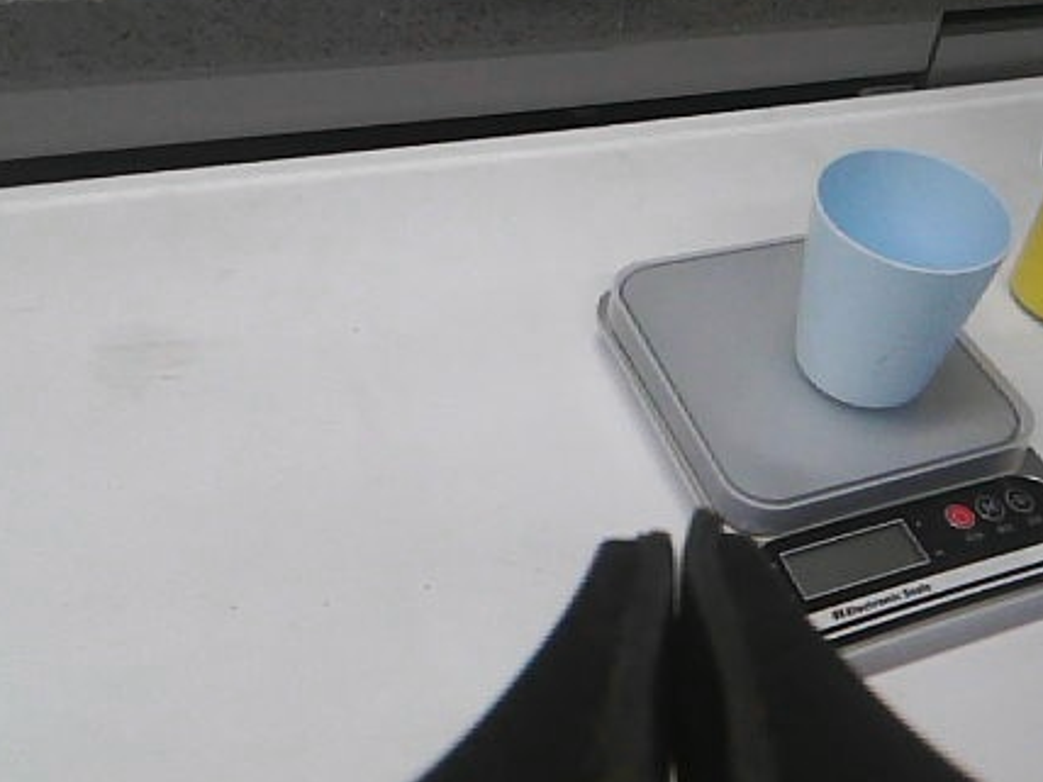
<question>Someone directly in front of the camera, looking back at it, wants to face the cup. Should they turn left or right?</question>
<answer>left</answer>
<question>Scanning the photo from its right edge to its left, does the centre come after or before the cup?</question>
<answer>after</answer>
